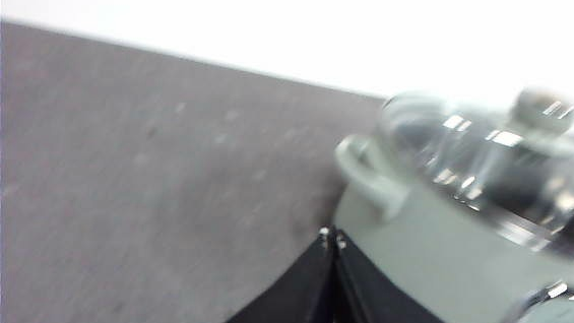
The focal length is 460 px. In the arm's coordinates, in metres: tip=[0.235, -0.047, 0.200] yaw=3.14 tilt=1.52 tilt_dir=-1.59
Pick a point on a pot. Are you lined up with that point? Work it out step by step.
Pot: at (476, 243)
Where the gripper would land if lowered straight down: below the image
Error right in the image: about 0.112 m
Error up in the image: about 0.130 m
Image right, in the arm's axes = (cos(yaw), sin(yaw)) = (cos(3.14), sin(3.14)) = (-1.000, 0.002)
Image up, in the arm's axes = (-sin(yaw), cos(yaw)) = (-0.002, -1.000)
Move = error right * image right + error up * image up = 0.112 * (-1.000, 0.002) + 0.130 * (-0.002, -1.000) = (-0.112, -0.130) m
Goal = tip + move = (0.235, -0.047) + (-0.112, -0.130) = (0.123, -0.177) m
Length of the move = sqrt((-0.112)^2 + (-0.130)^2) = 0.172 m
Lined up (within 0.02 m)? 0.172 >= 0.02, so no
